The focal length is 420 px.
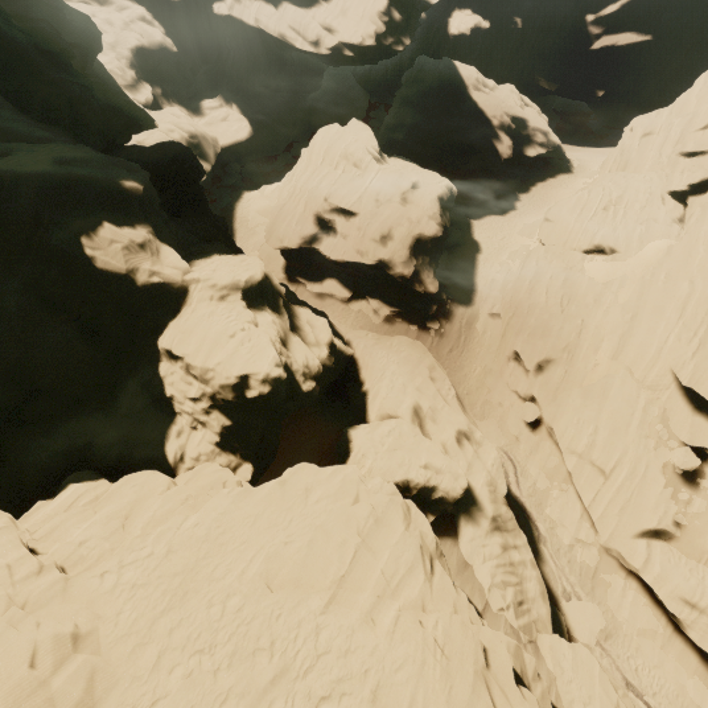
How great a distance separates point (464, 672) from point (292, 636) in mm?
5405

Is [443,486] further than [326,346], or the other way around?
[326,346]

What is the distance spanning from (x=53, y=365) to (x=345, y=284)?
74.9 feet

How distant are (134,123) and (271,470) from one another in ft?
88.5

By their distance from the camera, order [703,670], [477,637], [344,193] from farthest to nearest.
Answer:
[344,193] > [703,670] > [477,637]

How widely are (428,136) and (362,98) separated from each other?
18104 mm

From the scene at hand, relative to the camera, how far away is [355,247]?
3503 centimetres

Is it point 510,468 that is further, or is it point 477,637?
point 510,468

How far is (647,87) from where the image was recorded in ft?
219

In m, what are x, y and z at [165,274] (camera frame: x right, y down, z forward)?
(-9.15, -3.86, 20.37)

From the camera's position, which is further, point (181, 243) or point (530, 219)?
point (530, 219)

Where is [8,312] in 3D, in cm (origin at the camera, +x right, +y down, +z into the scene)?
(-1473, -176, 1767)

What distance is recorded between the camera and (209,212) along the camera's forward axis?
101ft

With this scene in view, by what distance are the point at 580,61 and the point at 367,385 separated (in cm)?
7125

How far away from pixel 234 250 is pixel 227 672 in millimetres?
25236

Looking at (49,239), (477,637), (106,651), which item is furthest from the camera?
(49,239)

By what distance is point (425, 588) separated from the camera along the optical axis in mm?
15164

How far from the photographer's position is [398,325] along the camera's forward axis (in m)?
35.3

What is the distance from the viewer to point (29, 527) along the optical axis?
14.1 meters

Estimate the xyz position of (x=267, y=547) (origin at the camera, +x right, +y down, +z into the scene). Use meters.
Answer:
(-2.93, 6.52, 13.98)

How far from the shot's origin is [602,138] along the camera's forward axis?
71792mm

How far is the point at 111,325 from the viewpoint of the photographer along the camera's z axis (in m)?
20.2

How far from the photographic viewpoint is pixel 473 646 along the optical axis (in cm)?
1372
